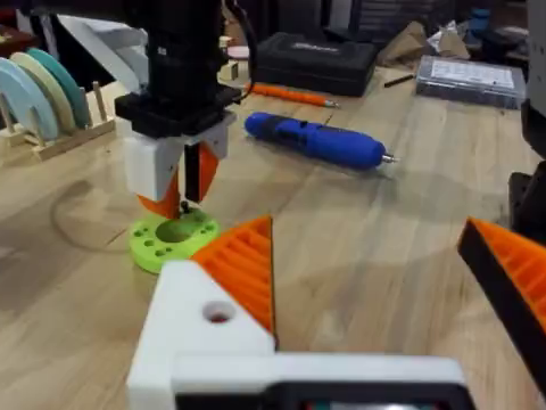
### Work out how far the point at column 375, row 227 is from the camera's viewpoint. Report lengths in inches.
18.2

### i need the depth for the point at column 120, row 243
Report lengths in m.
0.422

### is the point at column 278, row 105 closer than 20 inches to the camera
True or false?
false

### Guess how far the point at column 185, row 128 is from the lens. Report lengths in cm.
33.1

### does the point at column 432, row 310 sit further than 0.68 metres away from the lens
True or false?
false

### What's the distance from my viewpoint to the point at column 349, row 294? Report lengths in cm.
37.9

